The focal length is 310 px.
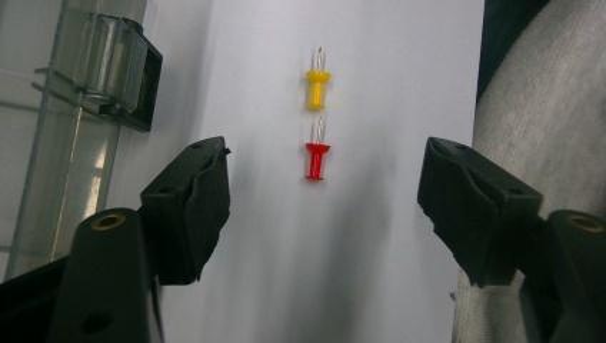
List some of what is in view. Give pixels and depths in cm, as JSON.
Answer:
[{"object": "yellow push pin", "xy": [315, 86], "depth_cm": 11.2}, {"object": "red push pin", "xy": [315, 159], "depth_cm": 11.0}]

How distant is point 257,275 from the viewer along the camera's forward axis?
0.11 meters

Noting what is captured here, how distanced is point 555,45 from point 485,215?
0.15 metres

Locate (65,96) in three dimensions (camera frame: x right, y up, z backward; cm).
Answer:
(-5.3, 1.7, -6.9)

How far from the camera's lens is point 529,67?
0.17 meters

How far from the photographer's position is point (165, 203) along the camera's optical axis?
60mm

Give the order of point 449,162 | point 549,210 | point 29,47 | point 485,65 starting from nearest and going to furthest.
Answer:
point 449,162, point 29,47, point 549,210, point 485,65

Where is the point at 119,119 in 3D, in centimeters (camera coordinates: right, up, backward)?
(-5.1, 1.4, -8.5)

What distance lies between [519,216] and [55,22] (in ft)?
0.49

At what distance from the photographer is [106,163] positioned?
10.5 centimetres

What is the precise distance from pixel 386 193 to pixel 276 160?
44 millimetres

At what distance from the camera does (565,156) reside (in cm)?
16.1

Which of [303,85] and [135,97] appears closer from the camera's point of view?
[135,97]

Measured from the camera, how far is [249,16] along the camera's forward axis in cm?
11.6

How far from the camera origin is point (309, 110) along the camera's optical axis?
11.7 cm

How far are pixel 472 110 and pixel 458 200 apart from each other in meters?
0.07

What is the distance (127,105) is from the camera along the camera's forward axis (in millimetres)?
83

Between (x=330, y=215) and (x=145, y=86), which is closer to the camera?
(x=145, y=86)
